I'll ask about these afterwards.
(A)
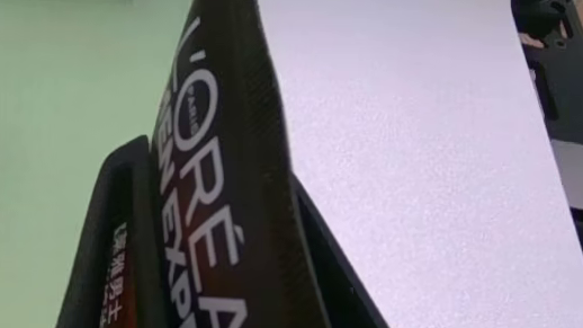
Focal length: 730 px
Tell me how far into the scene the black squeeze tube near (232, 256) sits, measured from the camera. ~0.090 m
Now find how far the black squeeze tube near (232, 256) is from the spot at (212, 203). ~0.007 m
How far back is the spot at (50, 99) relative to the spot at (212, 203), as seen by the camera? ~0.147 m
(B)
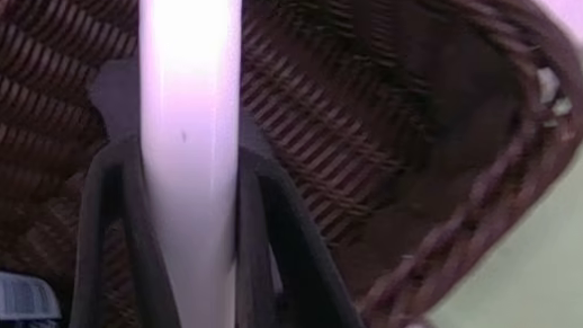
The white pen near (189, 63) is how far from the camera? ~0.116 m
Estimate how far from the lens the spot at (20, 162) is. ~0.331 m
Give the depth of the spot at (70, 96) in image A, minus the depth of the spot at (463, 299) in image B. -0.065 m
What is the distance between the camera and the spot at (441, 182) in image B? ~0.268 m
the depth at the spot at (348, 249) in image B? ~0.310 m
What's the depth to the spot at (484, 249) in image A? ~0.275 m
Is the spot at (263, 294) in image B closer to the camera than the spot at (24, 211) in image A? Yes
